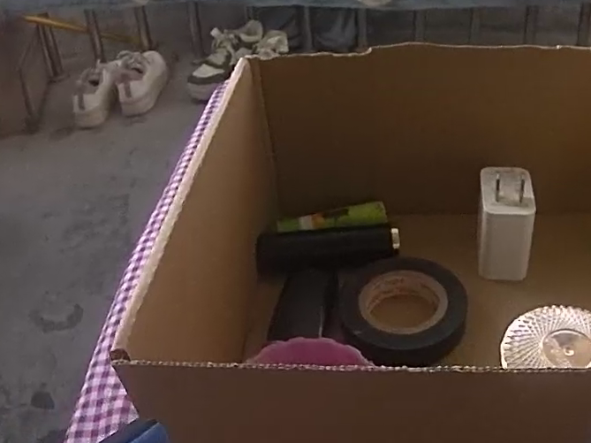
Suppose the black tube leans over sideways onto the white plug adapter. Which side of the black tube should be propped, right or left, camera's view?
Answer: right
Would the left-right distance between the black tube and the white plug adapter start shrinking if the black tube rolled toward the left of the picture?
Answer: no
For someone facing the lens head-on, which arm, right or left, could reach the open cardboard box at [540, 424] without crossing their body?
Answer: left
